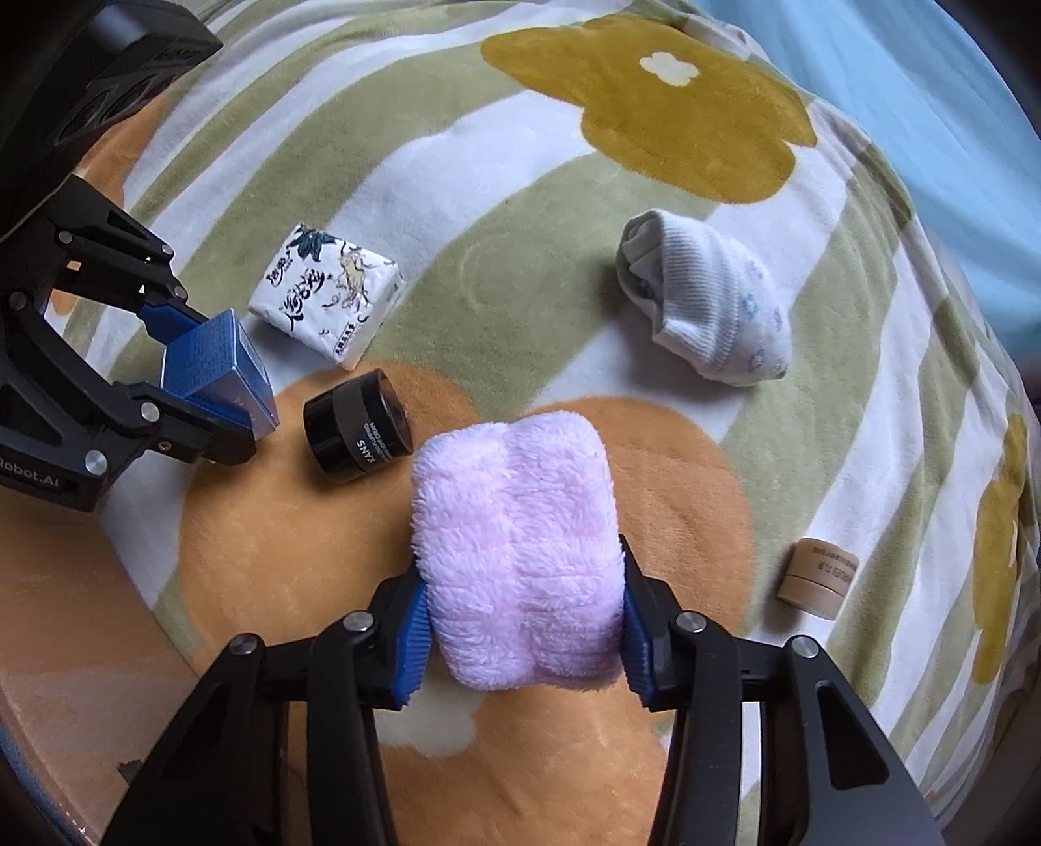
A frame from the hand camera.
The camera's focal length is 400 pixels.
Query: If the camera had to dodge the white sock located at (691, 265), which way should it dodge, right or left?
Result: left
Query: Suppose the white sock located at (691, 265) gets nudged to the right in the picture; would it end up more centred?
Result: no
